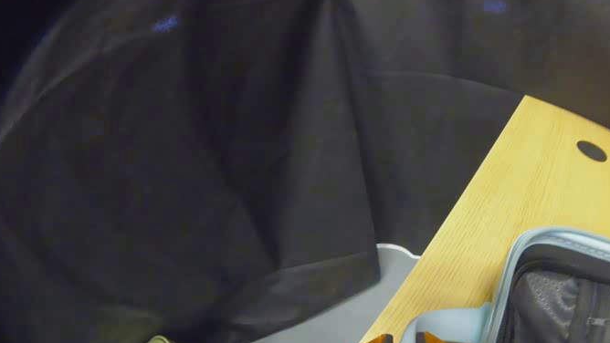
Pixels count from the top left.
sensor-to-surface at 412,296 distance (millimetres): 174
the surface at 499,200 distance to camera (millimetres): 225
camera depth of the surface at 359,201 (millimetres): 684
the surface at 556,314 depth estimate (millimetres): 109
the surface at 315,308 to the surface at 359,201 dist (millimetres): 426
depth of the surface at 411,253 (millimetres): 875
